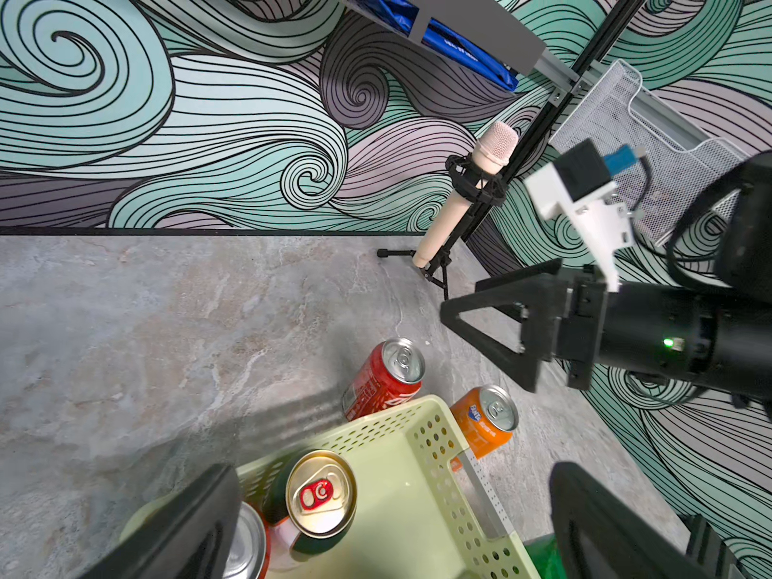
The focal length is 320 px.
* **the pale yellow-green basket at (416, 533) left or right of hand:** right
* **sideways alignment to the orange can at (484, 411) (cm):** 10.0 to the right
* **the pale yellow-green basket vertical alignment error from the gripper's centerline, hand camera (cm):** 28.8 down
* **side shift to align with the corner red can at (387, 380) (cm):** 0.6 to the left
